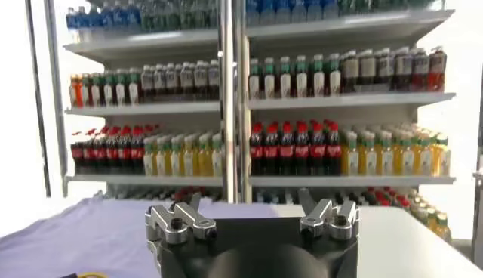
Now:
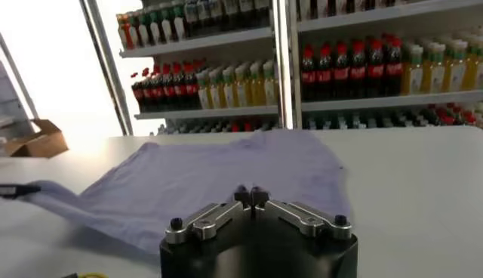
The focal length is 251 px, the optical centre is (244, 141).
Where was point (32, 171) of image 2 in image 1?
out of view
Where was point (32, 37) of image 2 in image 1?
out of view
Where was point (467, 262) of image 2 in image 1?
out of view
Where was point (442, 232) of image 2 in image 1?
out of view
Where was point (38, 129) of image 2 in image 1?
out of view
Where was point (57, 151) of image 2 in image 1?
out of view
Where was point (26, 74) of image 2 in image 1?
out of view
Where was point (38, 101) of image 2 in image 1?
out of view
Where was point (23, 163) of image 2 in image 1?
out of view
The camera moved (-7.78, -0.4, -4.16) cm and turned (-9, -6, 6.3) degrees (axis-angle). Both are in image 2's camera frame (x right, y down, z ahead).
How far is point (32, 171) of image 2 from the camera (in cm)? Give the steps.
Same point in image 1: out of view, so can't triangulate
Estimated depth ≈ 74.4 cm
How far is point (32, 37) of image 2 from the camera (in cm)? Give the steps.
Same point in image 1: out of view, so can't triangulate
Estimated depth ≈ 230.4 cm
